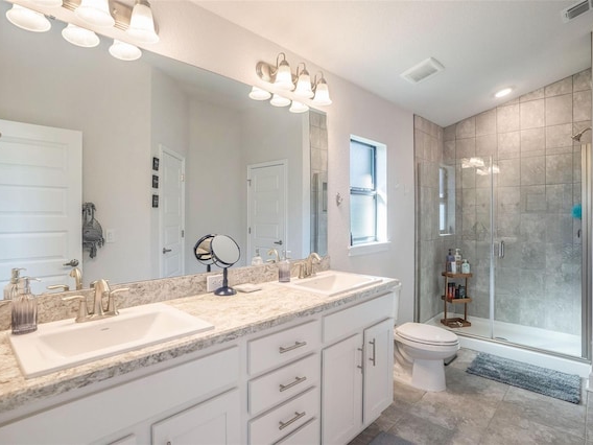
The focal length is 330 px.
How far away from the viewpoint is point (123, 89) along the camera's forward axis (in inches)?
55.5

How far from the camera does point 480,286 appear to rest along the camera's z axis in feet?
12.3

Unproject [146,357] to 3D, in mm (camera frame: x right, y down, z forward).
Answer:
(-419, 378, 908)

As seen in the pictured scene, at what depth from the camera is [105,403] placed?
85 cm

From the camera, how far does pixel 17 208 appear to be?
1.13 metres

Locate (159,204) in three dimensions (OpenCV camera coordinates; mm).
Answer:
(-652, -87, 1541)

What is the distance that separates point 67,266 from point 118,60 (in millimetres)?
890

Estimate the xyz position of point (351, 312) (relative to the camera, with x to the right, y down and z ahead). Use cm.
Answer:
(28, 47, 169)

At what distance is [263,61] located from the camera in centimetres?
199

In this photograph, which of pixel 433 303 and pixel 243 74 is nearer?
pixel 243 74

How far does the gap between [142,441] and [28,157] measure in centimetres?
103

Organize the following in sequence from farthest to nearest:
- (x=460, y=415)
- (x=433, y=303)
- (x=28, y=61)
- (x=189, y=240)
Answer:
1. (x=433, y=303)
2. (x=460, y=415)
3. (x=189, y=240)
4. (x=28, y=61)

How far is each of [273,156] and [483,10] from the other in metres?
1.59

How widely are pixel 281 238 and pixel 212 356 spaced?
110 cm

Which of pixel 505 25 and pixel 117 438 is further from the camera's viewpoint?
pixel 505 25

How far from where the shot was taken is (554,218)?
130 inches

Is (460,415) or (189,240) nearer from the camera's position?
(189,240)

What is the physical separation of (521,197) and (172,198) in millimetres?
3570

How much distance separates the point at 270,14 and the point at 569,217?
3363 millimetres

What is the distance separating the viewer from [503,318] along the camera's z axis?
3.58m

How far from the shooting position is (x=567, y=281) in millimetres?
3258

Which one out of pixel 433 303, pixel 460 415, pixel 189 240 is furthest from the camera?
pixel 433 303

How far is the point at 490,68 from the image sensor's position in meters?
2.75
